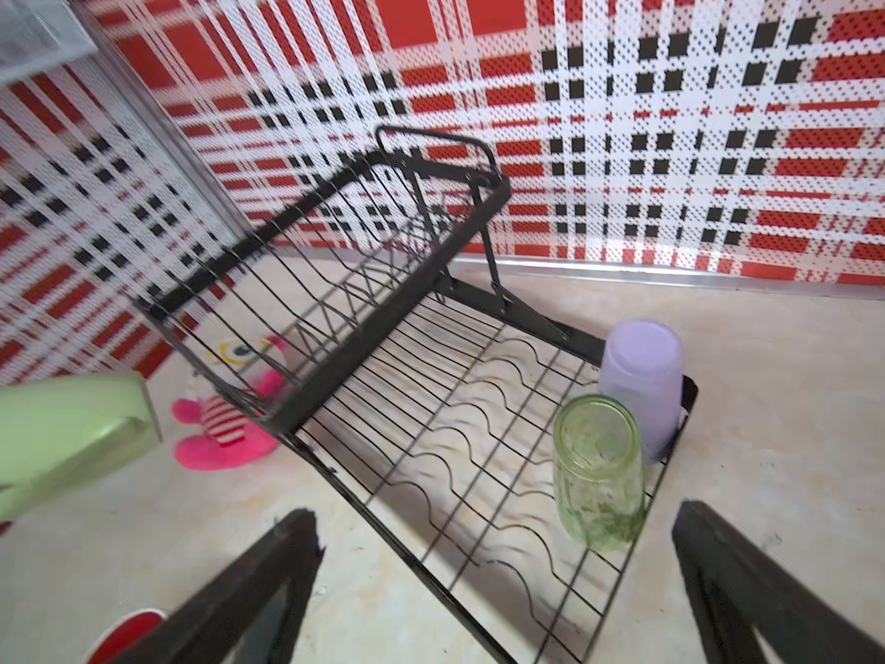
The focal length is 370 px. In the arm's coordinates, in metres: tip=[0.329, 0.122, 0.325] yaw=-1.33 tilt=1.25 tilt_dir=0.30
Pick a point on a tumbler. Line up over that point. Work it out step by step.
Tumbler: pixel (643, 380)
Spot straight below the gripper: below the image
Error right in the image ~ 0.092 m
Error up in the image ~ 0.153 m
Image right, in the arm's axes = (cos(yaw), sin(yaw)) = (cos(-1.33), sin(-1.33)) = (0.238, -0.971)
Image up, in the arm's axes = (-sin(yaw), cos(yaw)) = (0.971, 0.238)
Move = error right * image right + error up * image up = 0.092 * (0.238, -0.971) + 0.153 * (0.971, 0.238) = (0.170, -0.053) m
Target = tip + move = (0.329, 0.122) + (0.170, -0.053) = (0.499, 0.069) m
Length of the move = sqrt(0.170**2 + (-0.053)**2) = 0.178 m
Lined up already (within 0.02 m)? 0.178 >= 0.02, so no
